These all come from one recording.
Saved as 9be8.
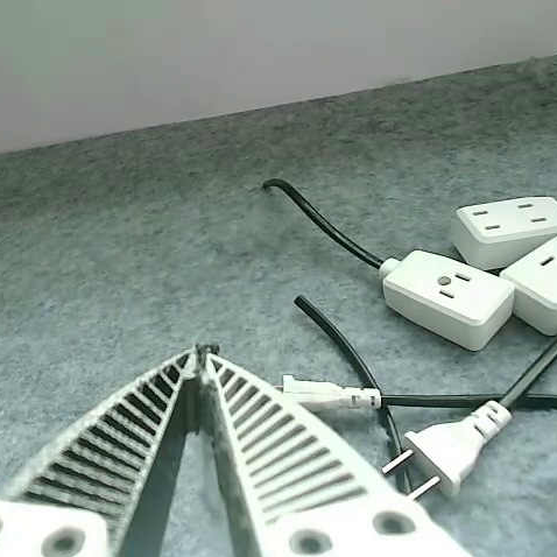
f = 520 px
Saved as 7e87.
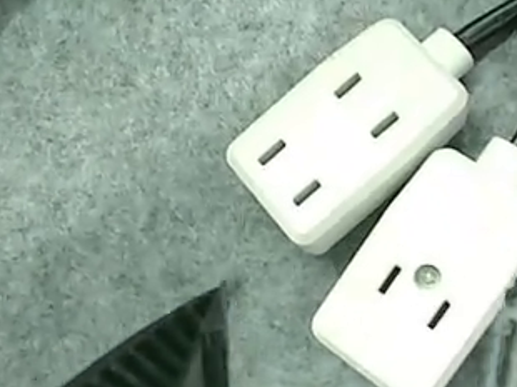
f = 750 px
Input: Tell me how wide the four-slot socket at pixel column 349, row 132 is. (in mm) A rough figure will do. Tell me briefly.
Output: Roughly 31 mm.
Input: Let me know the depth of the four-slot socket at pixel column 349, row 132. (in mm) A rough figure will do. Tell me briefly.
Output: 160 mm from the camera.
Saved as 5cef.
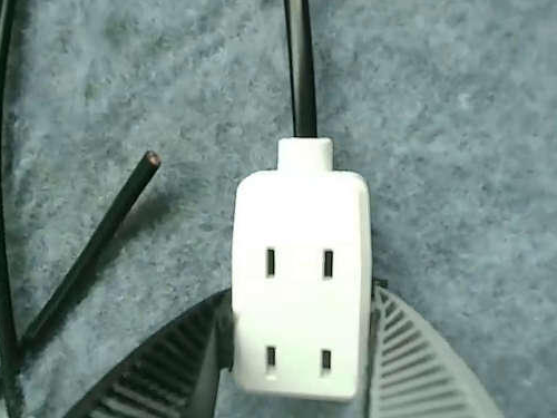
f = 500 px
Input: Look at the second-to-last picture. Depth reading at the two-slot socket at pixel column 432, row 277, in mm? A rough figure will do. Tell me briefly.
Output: The two-slot socket at pixel column 432, row 277 sits about 156 mm away.
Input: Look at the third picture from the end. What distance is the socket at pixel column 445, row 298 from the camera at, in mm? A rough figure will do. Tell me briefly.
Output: About 224 mm from the camera.
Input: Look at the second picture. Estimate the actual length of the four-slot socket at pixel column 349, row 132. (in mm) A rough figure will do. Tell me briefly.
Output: I make the four-slot socket at pixel column 349, row 132 about 57 mm.
